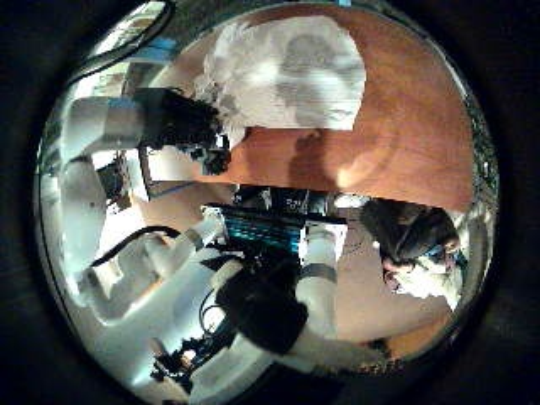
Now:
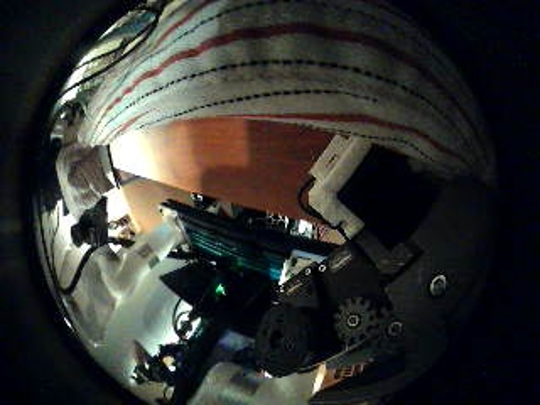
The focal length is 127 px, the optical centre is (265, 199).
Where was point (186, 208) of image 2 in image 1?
[227, 206]
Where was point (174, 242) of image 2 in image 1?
[215, 233]
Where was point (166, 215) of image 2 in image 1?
[208, 214]
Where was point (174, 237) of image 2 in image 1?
[215, 228]
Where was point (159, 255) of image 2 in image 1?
[203, 241]
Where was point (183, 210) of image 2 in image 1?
[224, 206]
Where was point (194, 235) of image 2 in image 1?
[232, 226]
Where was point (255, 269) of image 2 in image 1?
[280, 246]
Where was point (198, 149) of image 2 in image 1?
[253, 160]
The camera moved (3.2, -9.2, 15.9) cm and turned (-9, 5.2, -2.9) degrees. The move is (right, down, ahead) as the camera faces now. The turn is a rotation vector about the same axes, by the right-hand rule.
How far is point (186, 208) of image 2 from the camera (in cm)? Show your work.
In image 1: (227, 206)
Lens distortion: too large to triangulate
Estimated depth ≈ 35.7 cm
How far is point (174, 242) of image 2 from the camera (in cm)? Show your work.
In image 1: (215, 233)
Lens distortion: too large to triangulate
Estimated depth ≈ 35.1 cm
